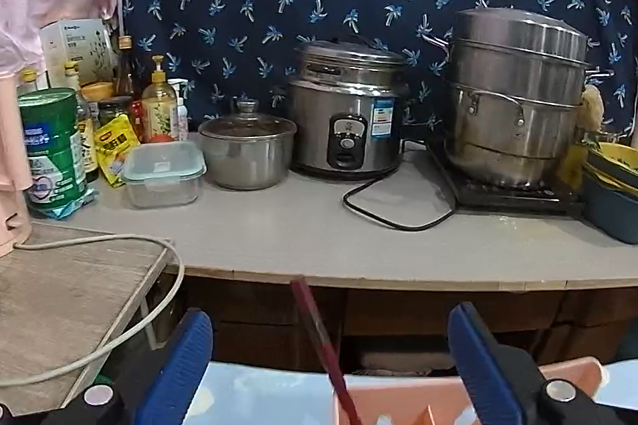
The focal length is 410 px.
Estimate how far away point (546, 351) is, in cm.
76.5
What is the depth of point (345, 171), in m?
0.799
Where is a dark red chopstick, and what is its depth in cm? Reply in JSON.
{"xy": [328, 350], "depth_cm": 21.3}
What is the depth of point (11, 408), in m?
0.239
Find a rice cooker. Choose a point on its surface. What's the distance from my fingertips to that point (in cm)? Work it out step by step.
Where the fingertips would meet: pixel (327, 307), depth ≈ 13.1 cm
Rice cooker: pixel (346, 93), depth ≈ 74.3 cm
Forward = object depth − fingertip depth = 74.3 − 13.1 = 61.2 cm
Right of the fingertips ≈ 3.5 cm
Down from the fingertips ≈ -23.1 cm
Distance = √(forward² + right² + down²) = √(61.2² + 3.5² + (-23.1)²) = 65.5 cm
